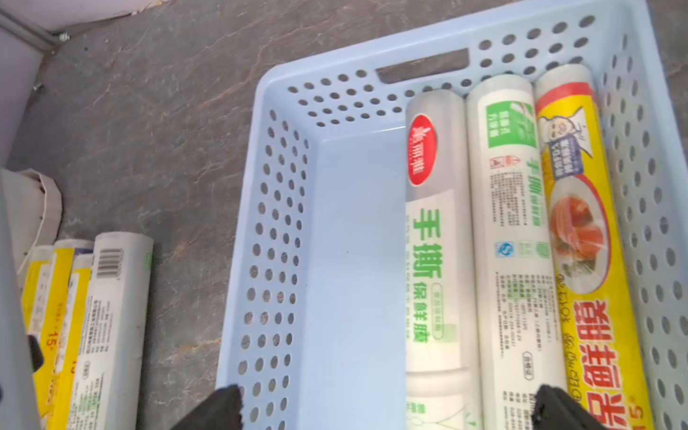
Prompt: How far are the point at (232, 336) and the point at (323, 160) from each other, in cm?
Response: A straight line from the point at (232, 336) to the point at (323, 160) would be 17.2 cm long.

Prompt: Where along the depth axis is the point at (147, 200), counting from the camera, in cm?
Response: The point at (147, 200) lies at roughly 41.9 cm from the camera.

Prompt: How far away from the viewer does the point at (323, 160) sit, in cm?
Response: Along the camera's viewing axis, the point at (323, 160) is 31.9 cm out.

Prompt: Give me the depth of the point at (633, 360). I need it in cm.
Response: Seen from the camera, the point at (633, 360) lies at a depth of 14.8 cm.

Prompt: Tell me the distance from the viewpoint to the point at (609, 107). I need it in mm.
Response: The estimated depth of the point at (609, 107) from the camera is 189 mm.

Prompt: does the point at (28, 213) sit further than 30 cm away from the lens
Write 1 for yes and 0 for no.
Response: 1

